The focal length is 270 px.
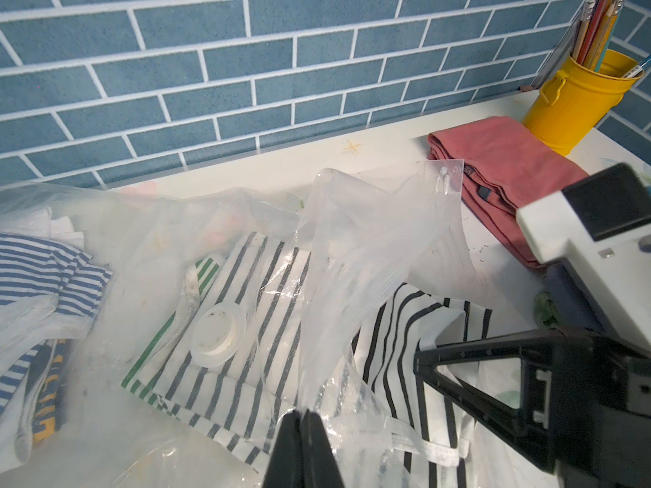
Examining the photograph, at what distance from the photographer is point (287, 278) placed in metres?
0.299

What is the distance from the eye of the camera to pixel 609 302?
0.128m

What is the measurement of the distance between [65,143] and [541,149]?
66.6cm

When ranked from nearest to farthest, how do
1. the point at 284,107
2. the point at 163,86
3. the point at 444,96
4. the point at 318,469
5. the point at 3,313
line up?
1. the point at 318,469
2. the point at 3,313
3. the point at 163,86
4. the point at 284,107
5. the point at 444,96

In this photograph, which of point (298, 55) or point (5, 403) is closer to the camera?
point (5, 403)

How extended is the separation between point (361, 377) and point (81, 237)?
350 mm

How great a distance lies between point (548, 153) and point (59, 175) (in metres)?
0.704

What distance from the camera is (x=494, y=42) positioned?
0.518 meters

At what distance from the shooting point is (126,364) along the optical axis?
0.245 metres

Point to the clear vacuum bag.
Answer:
(361, 236)

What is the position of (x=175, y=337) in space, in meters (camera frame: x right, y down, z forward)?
(-0.151, 0.088, 0.260)

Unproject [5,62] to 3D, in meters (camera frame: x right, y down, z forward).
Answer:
(-0.321, -0.172, 0.247)

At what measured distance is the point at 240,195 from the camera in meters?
0.371

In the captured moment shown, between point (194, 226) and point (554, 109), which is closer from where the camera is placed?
point (194, 226)

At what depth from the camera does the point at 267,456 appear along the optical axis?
8.13 inches

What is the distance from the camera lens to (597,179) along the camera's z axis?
144mm

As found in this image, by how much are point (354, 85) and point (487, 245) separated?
11.85 inches

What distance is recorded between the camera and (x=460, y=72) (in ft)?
1.752
